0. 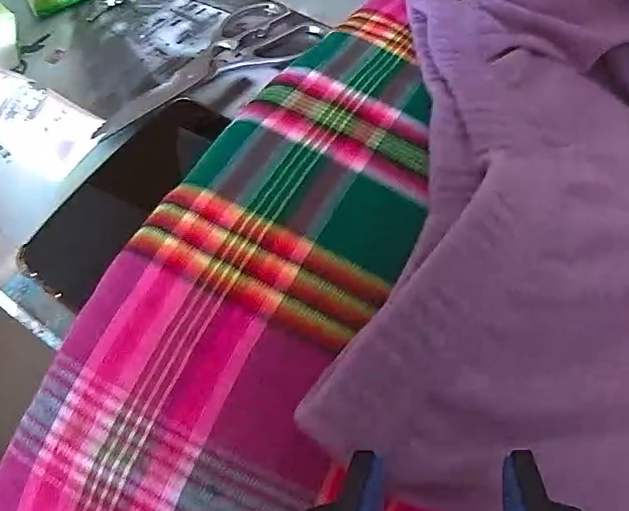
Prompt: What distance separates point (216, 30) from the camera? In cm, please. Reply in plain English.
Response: Estimated at 40.6 centimeters.

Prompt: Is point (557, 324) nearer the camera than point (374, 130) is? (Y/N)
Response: Y

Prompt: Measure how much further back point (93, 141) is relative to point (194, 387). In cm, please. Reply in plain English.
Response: Roughly 18.6 centimeters.

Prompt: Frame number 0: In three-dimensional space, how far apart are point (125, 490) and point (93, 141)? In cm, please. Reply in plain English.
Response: It's about 26.9 centimeters.

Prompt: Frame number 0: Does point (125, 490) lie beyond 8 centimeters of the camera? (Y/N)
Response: Y

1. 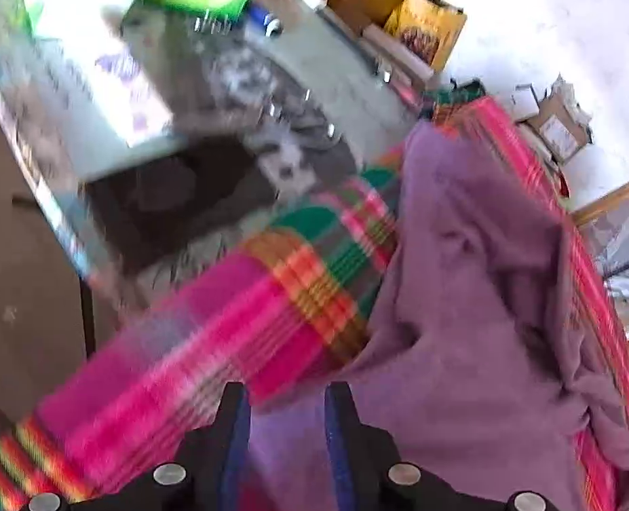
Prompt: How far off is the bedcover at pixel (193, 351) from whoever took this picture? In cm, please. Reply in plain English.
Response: About 15.2 centimeters.

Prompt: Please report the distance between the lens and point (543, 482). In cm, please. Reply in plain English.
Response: Somewhere near 24.0 centimeters.

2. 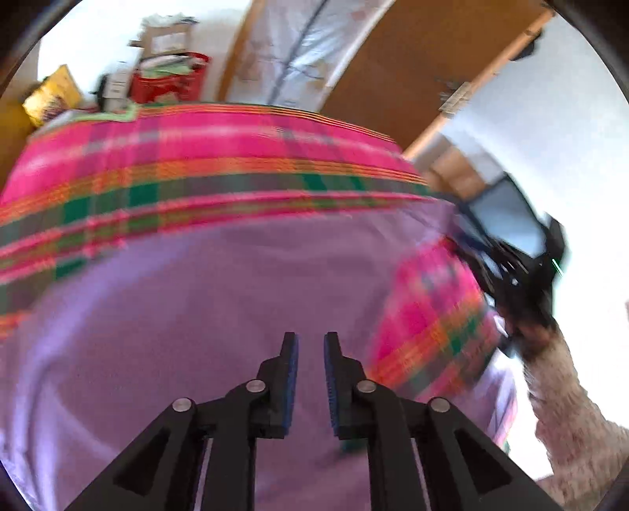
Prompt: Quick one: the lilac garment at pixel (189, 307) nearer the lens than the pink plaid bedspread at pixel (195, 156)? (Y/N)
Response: Y

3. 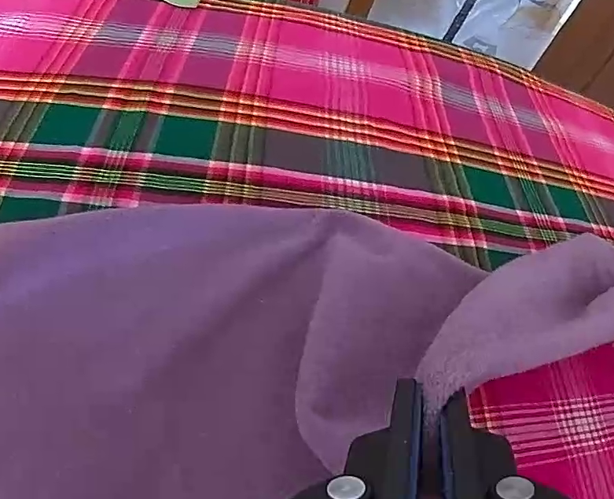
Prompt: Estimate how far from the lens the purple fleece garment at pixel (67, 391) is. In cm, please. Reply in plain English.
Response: The depth is 16.8 centimeters.

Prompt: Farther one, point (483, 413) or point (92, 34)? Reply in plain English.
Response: The farther one is point (92, 34).

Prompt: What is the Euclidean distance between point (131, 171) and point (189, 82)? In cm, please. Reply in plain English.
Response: I get 8.8 centimeters.

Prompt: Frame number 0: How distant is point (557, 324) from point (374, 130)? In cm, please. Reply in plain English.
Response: That's roughly 10.5 centimeters.

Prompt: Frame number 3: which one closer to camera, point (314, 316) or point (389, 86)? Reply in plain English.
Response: Point (314, 316) is in front.

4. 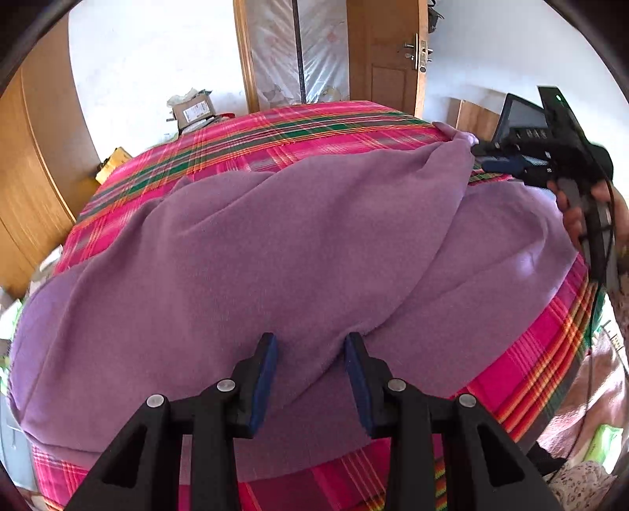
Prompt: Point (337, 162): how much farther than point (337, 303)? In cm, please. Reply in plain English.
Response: About 5.6 centimeters further away.

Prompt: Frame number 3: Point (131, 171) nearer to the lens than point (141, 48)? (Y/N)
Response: Y

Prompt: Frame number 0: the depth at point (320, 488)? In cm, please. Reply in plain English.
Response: Roughly 12.7 centimeters from the viewpoint.

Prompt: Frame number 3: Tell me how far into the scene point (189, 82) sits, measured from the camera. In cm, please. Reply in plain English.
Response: 30.5 centimeters, roughly.

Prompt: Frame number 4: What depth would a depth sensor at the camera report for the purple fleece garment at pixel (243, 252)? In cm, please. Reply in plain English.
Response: Approximately 13.7 centimeters.

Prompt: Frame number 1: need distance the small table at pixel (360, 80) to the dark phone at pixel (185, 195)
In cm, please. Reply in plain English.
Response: Straight line: 39.8 centimeters.

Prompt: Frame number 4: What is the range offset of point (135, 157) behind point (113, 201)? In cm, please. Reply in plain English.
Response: The gap is 13.9 centimeters.

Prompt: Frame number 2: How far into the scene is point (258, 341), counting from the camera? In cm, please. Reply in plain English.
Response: 17.5 centimeters.

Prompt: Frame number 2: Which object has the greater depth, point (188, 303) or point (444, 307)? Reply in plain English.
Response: Point (444, 307) is deeper.

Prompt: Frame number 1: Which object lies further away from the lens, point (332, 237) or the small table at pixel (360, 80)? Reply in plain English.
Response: The small table at pixel (360, 80) is deeper.

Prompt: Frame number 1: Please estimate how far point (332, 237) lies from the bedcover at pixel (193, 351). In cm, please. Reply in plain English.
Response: My estimate is 10.2 centimeters.

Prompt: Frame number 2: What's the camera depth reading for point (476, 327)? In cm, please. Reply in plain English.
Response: 32.9 centimeters, roughly.

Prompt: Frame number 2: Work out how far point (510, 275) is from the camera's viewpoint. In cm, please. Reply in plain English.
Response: Around 21.7 centimeters.

